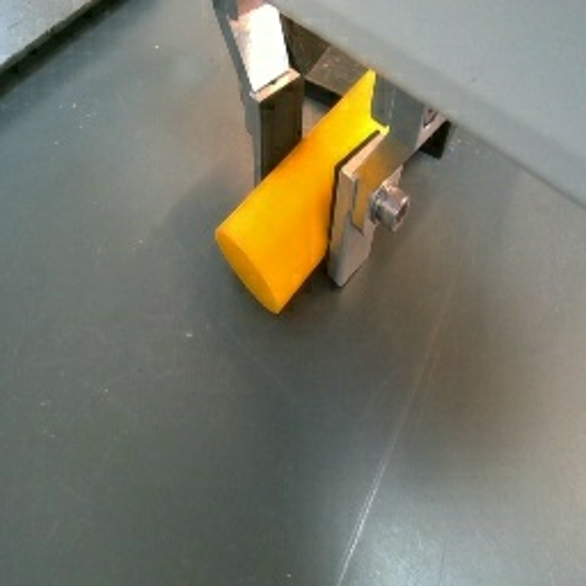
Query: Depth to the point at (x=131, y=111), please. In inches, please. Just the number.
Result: 7.6
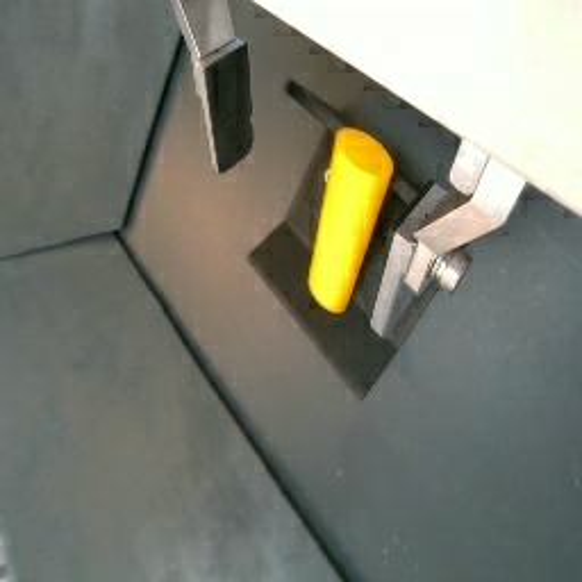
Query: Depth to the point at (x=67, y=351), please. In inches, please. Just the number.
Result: 14.5
